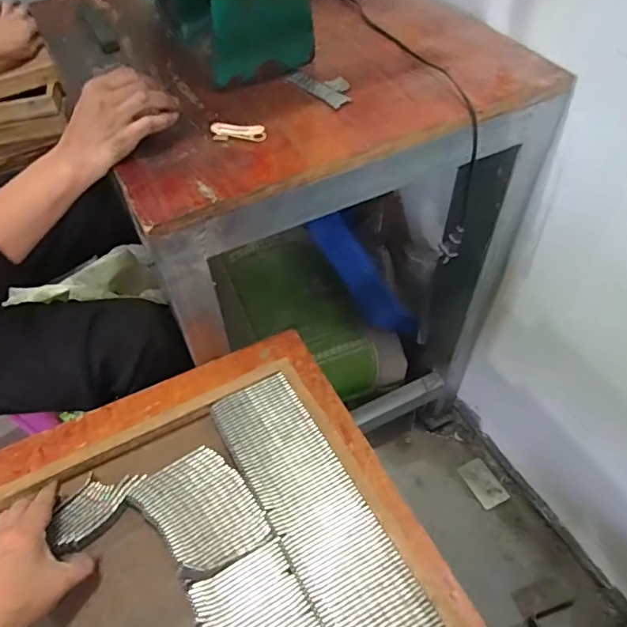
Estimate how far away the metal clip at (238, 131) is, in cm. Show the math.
Opposite edges: (210, 131), (266, 135)
Actual size ≈ 5.9 cm
Apparent size = √((266 - 210)² + (135 - 131)²) = 56 px
Focal length ≈ 520 px
Depth = focal length × actual size / apparent size = 520 × 5.9 / 56 = 54.8 cm
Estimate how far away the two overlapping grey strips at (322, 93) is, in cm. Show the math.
Opposite edges: (297, 71), (349, 103)
Actual size ≈ 7.0 cm
Apparent size = √((349 - 297)² + (103 - 71)²) = 61 px
Depth = focal length × actual size / apparent size = 520 × 7.0 / 61 = 59.7 cm
